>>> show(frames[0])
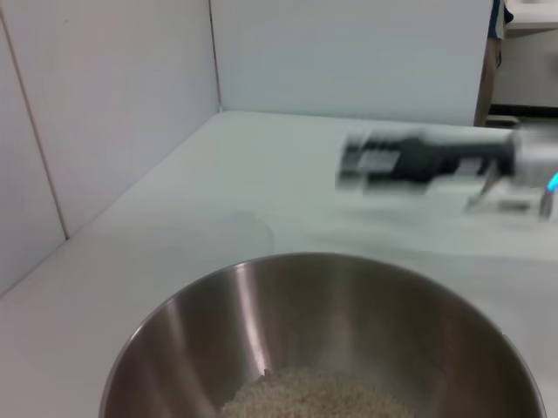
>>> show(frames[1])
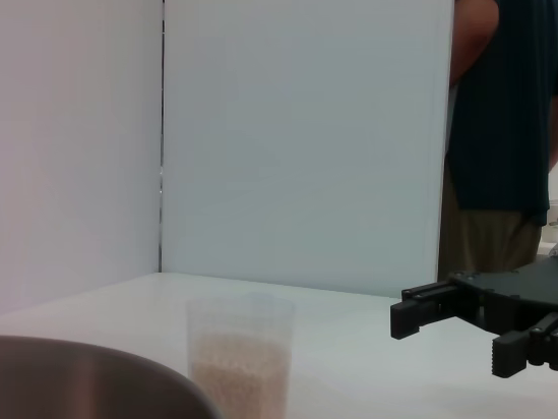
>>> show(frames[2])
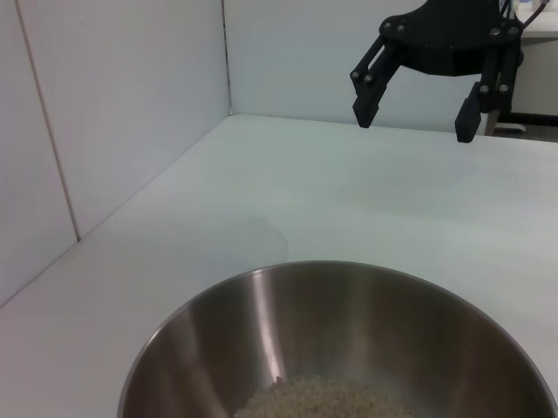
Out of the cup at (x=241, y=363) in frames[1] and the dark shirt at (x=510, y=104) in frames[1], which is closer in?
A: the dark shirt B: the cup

B: the cup

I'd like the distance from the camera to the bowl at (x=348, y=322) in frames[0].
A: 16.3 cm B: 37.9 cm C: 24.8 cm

B: 37.9 cm

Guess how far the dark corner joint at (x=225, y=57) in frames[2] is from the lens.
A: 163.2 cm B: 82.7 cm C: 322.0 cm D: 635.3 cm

B: 82.7 cm

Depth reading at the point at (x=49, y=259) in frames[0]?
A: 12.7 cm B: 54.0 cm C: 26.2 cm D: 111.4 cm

B: 54.0 cm

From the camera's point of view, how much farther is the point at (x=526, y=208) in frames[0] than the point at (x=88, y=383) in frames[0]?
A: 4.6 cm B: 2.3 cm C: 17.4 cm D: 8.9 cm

C: 17.4 cm

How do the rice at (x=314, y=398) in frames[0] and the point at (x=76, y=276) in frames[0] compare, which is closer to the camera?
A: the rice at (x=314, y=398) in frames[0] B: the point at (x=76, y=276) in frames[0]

A: the rice at (x=314, y=398) in frames[0]

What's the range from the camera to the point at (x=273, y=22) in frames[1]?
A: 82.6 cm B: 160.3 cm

A: 82.6 cm

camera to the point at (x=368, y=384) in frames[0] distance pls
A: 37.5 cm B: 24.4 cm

A: 37.5 cm

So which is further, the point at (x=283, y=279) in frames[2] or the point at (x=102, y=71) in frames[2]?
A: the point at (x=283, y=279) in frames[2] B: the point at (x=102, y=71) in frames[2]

B: the point at (x=102, y=71) in frames[2]

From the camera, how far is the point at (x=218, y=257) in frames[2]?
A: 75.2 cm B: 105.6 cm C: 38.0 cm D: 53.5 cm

D: 53.5 cm

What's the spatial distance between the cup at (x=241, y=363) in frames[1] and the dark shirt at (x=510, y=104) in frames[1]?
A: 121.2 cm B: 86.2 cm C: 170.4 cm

B: 86.2 cm

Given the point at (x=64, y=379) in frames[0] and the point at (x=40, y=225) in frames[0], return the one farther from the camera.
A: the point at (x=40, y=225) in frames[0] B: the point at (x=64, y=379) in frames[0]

A: the point at (x=40, y=225) in frames[0]

